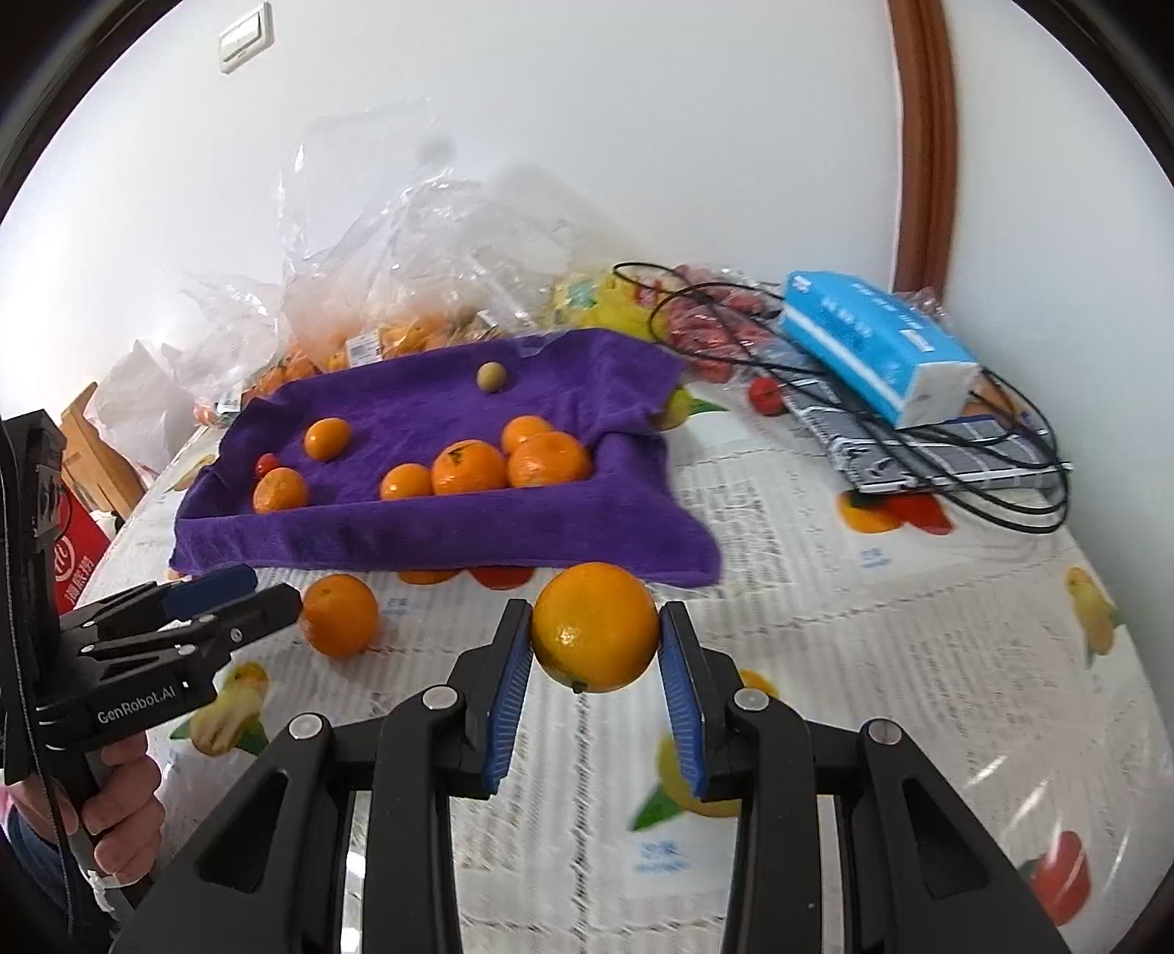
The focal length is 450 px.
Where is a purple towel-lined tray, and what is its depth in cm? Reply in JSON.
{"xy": [609, 508], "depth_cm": 20.6}
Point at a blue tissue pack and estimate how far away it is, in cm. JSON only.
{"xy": [915, 376], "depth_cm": 22.7}
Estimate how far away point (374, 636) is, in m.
0.20
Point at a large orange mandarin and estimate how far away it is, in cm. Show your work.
Pixel: (467, 465)
Edges: (431, 469), (505, 463)
Apparent size = √((505 − 431)² + (469 − 463)²) = 74 px
Actual size ≈ 4.1 cm
Distance from the camera = focal length × actual size ÷ apparent size = 450 × 4.1 ÷ 74 = 24.9 cm
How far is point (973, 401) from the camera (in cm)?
28.7
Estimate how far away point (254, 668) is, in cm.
18.3
